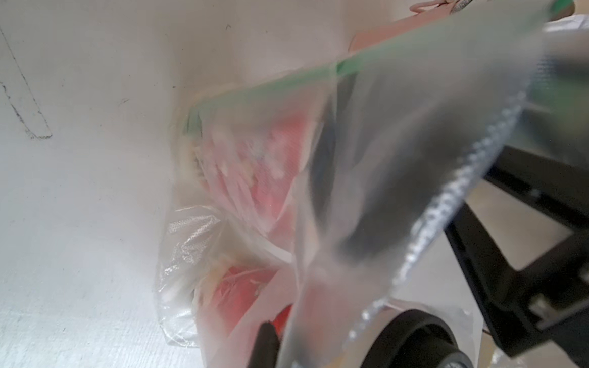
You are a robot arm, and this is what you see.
1. Estimate, in the real 3D scene, the distance from the point at (x=113, y=23) to the point at (x=87, y=113). I need it in millimeters. Digits only.
62
2. Is the point at (x=109, y=16) more than 340mm from where the picture was taken? Yes or no?
No.
3. Who is nearer to the camera, the point at (x=13, y=177) or the point at (x=128, y=49)?
point at (x=13, y=177)
4. Tell me how far into the scene the point at (x=113, y=23) sits, measured from the camera. I need it in millimeters. Digits only.
221
5. Give the depth of the point at (x=61, y=22) relative to the camera. I need it in millimeters. Digits only.
202
6. Estimate the camera's range to the point at (x=87, y=113). I need it in millimeters. Digits only.
217
7. how far away is the point at (x=61, y=22) from the point at (x=109, y=16)
I need it in millimeters. Digits only.
30
8. Please report the distance between the lens and the point at (x=40, y=215). I need it in millimeters. Digits only.
206
